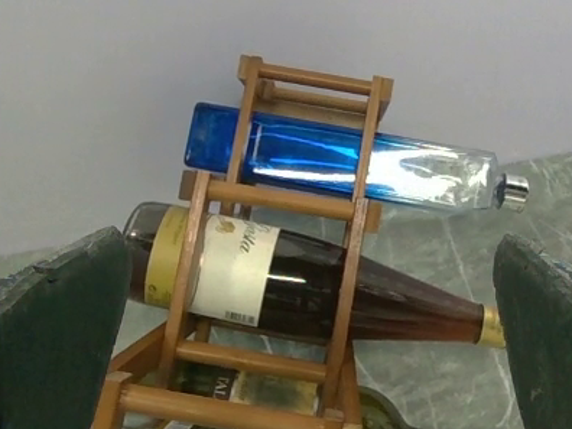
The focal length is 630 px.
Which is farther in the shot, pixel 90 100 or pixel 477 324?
pixel 90 100

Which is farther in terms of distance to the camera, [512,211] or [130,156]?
[512,211]

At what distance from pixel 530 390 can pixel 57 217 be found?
0.605m

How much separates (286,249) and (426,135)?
0.379 metres

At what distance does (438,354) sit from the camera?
0.601m

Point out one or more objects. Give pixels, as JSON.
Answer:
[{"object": "blue glass bottle", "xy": [304, 150]}]

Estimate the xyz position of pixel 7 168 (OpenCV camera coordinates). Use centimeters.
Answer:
(-26.0, -4.5, 60.4)

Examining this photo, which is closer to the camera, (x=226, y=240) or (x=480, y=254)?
(x=226, y=240)

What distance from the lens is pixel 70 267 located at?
0.385 feet

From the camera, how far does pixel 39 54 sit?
1.783 feet

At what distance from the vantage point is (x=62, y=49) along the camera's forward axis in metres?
0.547

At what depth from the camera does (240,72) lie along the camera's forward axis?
0.519 meters

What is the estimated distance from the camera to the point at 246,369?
0.403 m

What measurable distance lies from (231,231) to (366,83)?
179 mm

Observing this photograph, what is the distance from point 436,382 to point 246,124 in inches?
11.55

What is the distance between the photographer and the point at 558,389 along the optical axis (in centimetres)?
10.8

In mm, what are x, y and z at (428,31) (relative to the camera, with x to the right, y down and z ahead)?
(155, -199, 655)

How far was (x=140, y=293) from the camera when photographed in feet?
1.437
